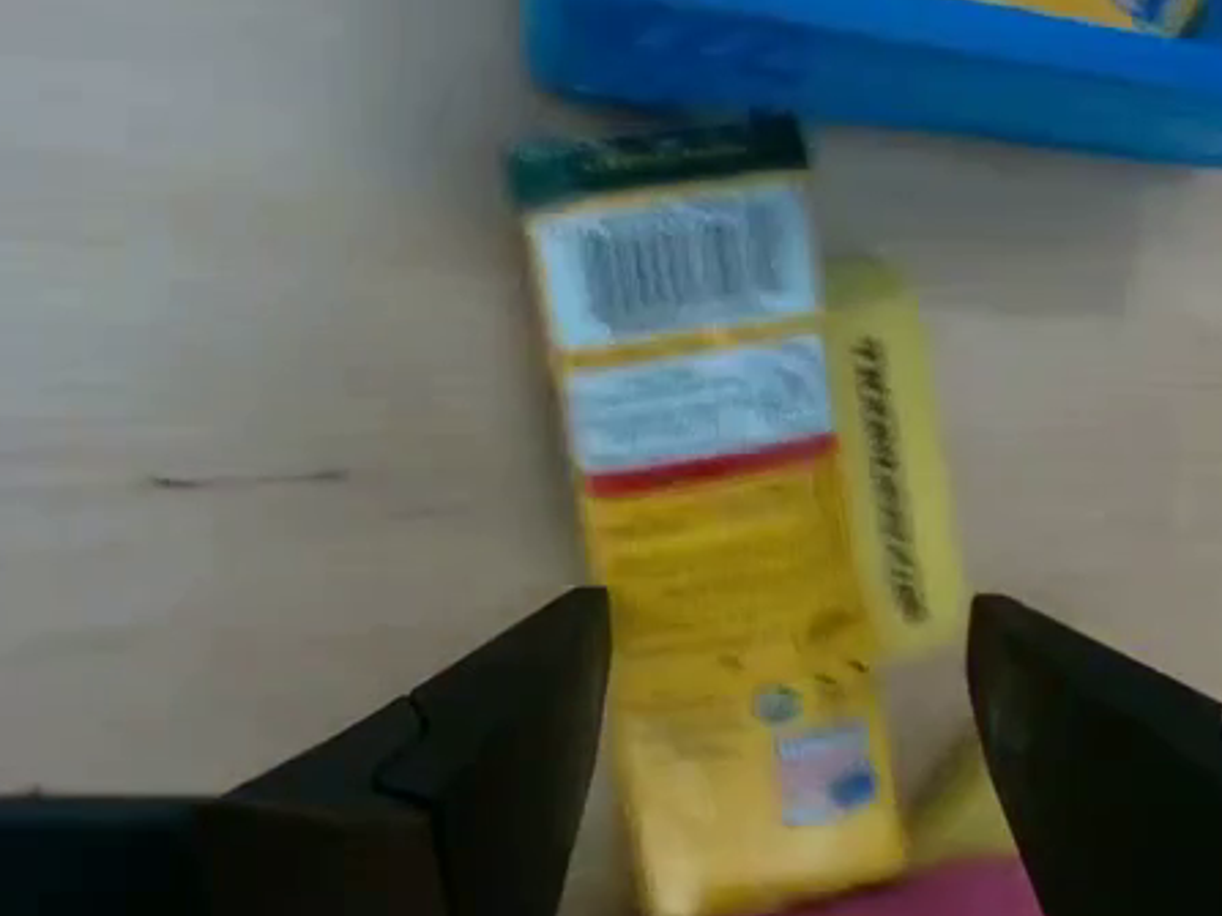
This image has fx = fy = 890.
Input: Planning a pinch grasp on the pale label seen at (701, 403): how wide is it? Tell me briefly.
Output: Best guess: 0.5 inches.
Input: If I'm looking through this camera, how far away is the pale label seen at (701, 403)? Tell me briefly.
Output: Close to 4.3 inches.
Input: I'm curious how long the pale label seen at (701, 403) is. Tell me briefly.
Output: Roughly 1.3 inches.
